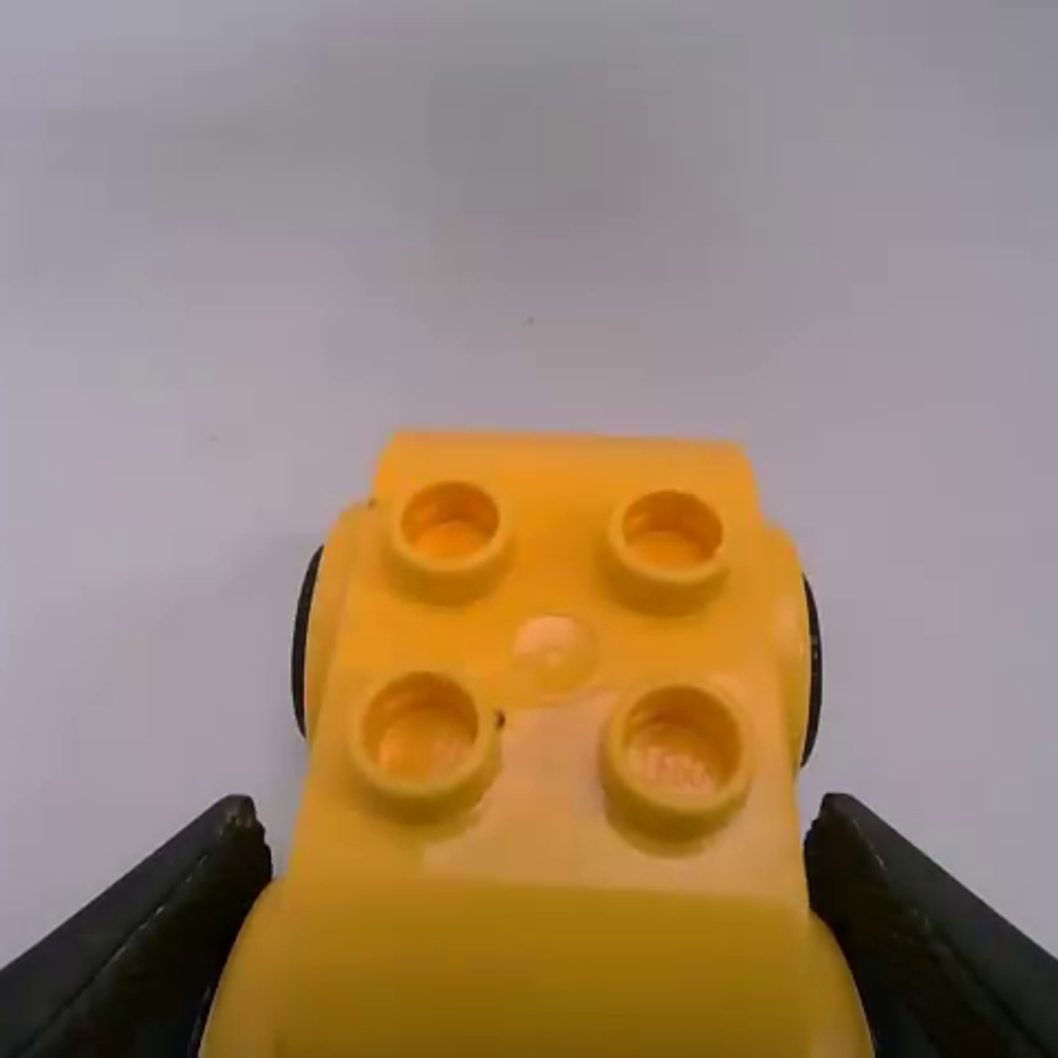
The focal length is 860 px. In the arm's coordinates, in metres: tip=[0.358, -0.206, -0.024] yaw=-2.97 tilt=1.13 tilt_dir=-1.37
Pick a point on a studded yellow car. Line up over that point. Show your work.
Studded yellow car: at (556, 752)
Where the gripper would land: (523, 849)
Offset right in the picture ≈ 0.005 m
Offset up in the picture ≈ -0.007 m (measured in the arm's xy plane; from this camera angle, the point appears above the landing spot)
Picture right, in the arm's axes = (cos(yaw), sin(yaw)) = (cos(-2.97), sin(-2.97)) = (-0.985, -0.171)
Picture up, in the arm's axes = (-sin(yaw), cos(yaw)) = (0.171, -0.985)
Move = offset right × picture right + offset up × picture up = 0.005 × (-0.985, -0.171) + (-0.007) × (0.171, -0.985) = (-0.006, 0.006) m
New position = tip + move = (0.358, -0.206) + (-0.006, 0.006) = (0.352, -0.200) m
Length of the move = √((-0.006)² + 0.006²) = 0.008 m
Lined up before the move (within 0.02 m)? 0.008 < 0.02, so yes
